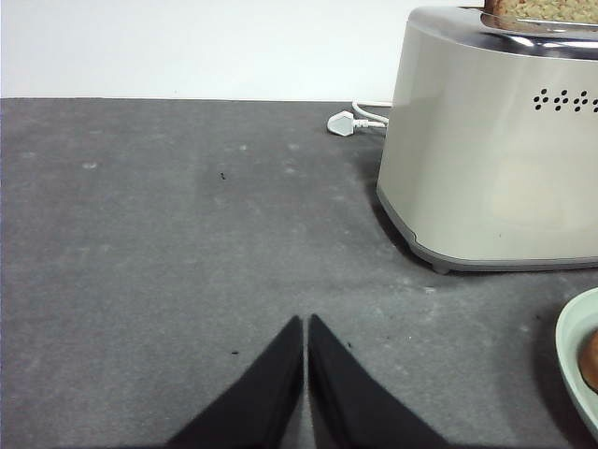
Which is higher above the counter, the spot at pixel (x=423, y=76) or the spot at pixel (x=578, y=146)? spot at pixel (x=423, y=76)
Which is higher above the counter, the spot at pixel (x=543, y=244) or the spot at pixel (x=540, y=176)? spot at pixel (x=540, y=176)
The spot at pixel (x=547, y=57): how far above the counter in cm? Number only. 17.4
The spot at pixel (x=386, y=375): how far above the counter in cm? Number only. 0.0
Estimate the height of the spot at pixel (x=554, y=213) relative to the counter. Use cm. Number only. 6.7
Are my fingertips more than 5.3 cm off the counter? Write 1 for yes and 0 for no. 1
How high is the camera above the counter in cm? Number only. 21.5
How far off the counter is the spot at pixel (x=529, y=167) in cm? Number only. 10.4
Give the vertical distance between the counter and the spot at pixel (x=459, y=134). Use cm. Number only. 12.0
